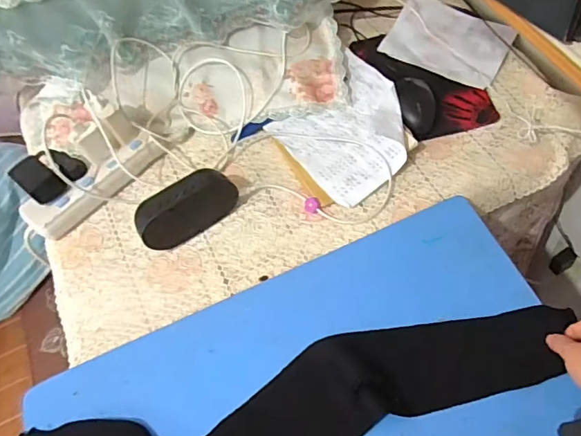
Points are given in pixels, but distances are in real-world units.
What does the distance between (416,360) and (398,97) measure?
0.418 metres

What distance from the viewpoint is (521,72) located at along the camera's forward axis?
0.773 metres

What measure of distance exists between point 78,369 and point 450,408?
0.448 m

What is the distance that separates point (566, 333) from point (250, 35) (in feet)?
2.274

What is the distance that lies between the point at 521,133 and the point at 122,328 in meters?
0.639

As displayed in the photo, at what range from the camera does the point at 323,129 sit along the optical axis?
2.539 feet

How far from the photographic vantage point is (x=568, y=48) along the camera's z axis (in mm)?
367

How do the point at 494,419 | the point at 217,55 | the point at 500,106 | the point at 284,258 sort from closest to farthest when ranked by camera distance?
the point at 494,419, the point at 284,258, the point at 500,106, the point at 217,55

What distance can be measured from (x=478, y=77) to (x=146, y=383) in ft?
2.225

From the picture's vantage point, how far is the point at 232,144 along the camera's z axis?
2.613ft

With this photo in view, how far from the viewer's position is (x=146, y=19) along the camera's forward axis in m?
0.814

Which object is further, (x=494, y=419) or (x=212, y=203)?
(x=212, y=203)

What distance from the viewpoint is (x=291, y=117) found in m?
0.793

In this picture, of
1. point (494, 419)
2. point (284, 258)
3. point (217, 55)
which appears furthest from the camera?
point (217, 55)

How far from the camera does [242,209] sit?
28.83 inches

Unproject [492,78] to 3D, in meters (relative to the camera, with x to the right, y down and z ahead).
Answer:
(0.346, -0.240, 0.780)

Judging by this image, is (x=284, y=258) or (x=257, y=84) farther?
(x=257, y=84)

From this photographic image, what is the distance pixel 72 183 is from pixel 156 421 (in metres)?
0.363

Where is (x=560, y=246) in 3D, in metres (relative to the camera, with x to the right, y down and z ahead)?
(0.583, 0.061, 0.950)

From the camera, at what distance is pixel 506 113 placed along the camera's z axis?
741mm

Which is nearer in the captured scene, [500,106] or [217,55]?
[500,106]

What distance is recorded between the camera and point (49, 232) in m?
0.743

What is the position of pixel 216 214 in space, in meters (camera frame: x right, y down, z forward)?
(-0.100, -0.005, 0.717)
